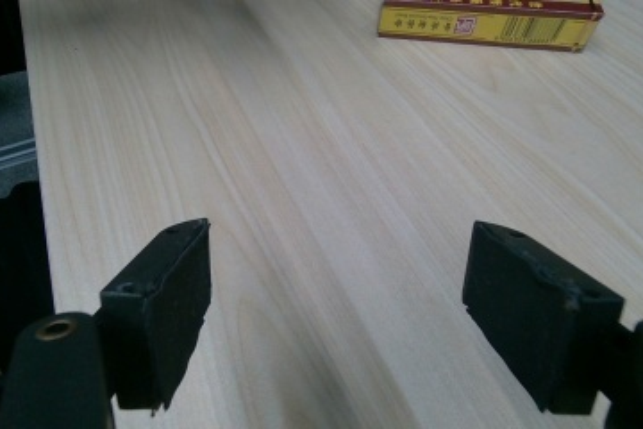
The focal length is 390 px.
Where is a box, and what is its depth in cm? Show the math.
Position in the image: (533, 24)
Edge pixels: (379, 25), (595, 25)
Size in pixels = 595 − 379 = 216 px
Actual size ≈ 12.0 cm
Distance = focal length × actual size / size in pixels = 390 × 12.0 / 216 = 21.7 cm
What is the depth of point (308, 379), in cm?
13.5
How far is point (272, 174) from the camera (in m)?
0.185
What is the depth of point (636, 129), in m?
0.193
